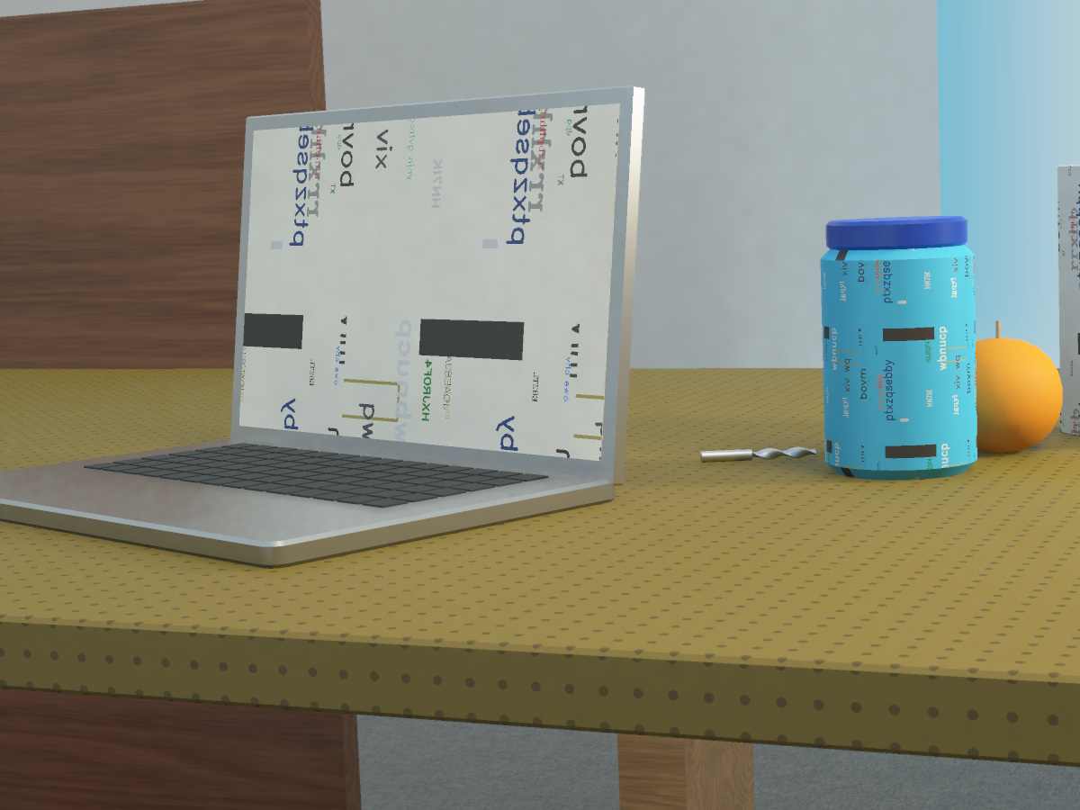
Along the viewing direction, how far away is the jar at pixel (899, 347)? [cm] No need to be exact. Format: JSON
Answer:
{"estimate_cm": 106}
In this picture, how far from the camera is the laptop at pixel (400, 337)? [cm] No need to be exact. Format: JSON
Answer:
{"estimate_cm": 116}
How far does the camera sit from the spot at (600, 420)? [cm] No need to be exact. Format: JSON
Answer:
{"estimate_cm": 104}
From the camera's point of view, is the spot at (381, 11) or the spot at (391, 227) farther away? Format: JSON
Answer:
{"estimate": "spot at (381, 11)"}
How far does the camera sit from the spot at (361, 187)? [cm] No need to be exact. Format: JSON
Answer:
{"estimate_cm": 118}
distance from camera to the spot at (664, 382)? [cm] No need to be exact. Format: JSON
Answer:
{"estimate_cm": 163}
what depth is the spot at (683, 727) at
[cm] No need to be exact. Format: JSON
Answer:
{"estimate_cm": 71}
